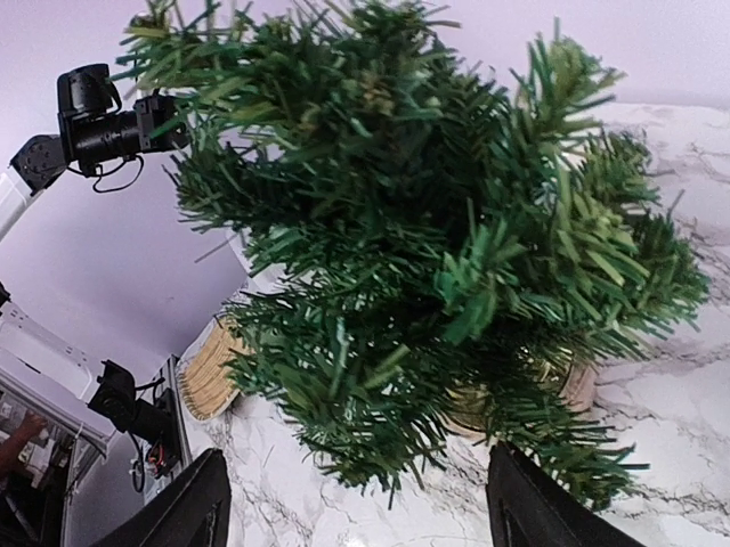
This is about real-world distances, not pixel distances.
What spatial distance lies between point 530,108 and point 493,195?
0.033m

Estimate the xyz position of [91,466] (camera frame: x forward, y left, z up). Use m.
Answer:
(0.722, 0.637, -0.476)

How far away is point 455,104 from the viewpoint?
4.78 inches

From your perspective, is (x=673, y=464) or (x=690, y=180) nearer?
(x=673, y=464)

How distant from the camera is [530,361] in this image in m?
0.161

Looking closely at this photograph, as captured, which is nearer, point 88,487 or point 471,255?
point 471,255

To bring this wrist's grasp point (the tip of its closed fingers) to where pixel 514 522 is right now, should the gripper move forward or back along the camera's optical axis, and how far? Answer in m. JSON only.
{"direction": "back", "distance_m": 0.018}

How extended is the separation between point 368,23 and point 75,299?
0.816 metres

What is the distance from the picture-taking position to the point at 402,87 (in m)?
0.086

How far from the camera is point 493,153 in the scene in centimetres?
12.2

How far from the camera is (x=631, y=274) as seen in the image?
0.085m

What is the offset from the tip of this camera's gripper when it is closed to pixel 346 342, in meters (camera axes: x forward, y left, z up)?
(0.008, 0.003, 0.033)

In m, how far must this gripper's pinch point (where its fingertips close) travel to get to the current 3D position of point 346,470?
0.020

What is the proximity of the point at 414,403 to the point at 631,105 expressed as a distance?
0.461 meters

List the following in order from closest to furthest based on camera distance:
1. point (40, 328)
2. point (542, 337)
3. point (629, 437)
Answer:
1. point (542, 337)
2. point (629, 437)
3. point (40, 328)

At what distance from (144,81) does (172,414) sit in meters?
0.645

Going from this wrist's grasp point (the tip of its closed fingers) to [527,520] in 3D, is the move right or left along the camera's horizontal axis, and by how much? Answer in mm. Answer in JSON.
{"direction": "right", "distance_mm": 36}

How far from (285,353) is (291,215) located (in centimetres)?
4.4

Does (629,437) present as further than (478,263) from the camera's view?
Yes

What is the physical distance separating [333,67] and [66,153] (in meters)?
0.467

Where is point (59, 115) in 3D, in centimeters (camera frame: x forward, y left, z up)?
(36.7, 36.6, 19.2)

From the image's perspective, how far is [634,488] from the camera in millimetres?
171

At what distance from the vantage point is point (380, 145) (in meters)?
0.094

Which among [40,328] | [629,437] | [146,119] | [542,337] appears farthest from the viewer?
[40,328]

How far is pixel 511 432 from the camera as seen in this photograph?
0.419 ft

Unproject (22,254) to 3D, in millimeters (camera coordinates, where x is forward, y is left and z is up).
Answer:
(585, 659, 31)

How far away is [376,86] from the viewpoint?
0.084 metres
